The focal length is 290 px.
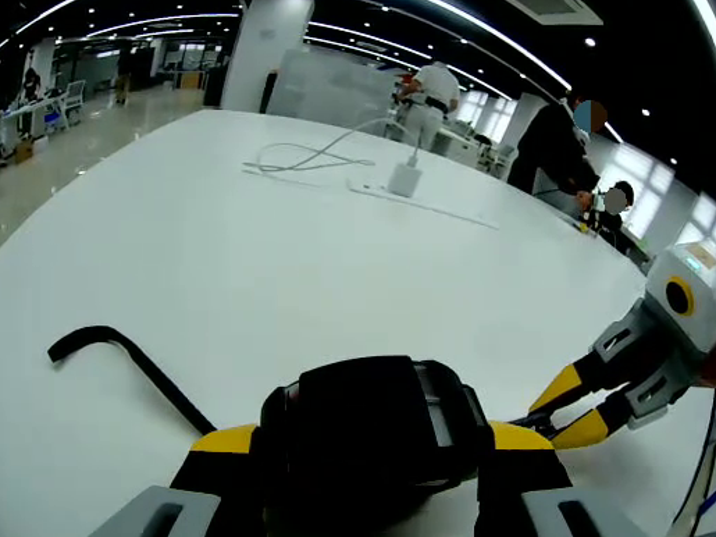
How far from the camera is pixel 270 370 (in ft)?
0.56

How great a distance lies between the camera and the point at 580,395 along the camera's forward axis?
15.7cm

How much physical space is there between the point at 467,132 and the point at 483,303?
17.458 feet

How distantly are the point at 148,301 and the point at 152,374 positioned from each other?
0.284ft

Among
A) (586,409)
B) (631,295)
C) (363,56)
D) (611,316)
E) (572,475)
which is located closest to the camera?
(572,475)

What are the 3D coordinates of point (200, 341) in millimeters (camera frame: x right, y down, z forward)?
(-104, 45, 170)

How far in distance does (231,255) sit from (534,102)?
679.2 cm

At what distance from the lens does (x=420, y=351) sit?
8.52 inches

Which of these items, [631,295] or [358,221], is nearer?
[358,221]

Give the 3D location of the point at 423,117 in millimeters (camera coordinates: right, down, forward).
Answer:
(578, -1418, 2445)

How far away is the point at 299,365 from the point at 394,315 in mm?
96

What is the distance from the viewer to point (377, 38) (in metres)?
4.74

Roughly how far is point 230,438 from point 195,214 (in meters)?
0.27

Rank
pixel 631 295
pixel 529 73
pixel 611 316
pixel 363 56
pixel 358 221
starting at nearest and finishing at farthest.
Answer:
pixel 358 221
pixel 611 316
pixel 631 295
pixel 529 73
pixel 363 56

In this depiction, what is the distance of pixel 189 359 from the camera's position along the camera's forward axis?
15.6cm

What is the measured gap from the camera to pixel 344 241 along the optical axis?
316 millimetres

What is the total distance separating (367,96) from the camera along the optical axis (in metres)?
0.96

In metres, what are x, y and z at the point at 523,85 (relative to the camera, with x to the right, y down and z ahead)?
(3.371, -3.995, 4.634)

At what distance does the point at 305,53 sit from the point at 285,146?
1.971 feet

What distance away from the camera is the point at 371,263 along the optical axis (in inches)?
11.68

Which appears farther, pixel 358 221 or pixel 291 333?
pixel 358 221

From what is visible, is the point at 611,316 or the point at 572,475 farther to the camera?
the point at 611,316

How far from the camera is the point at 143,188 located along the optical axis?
30.4 cm
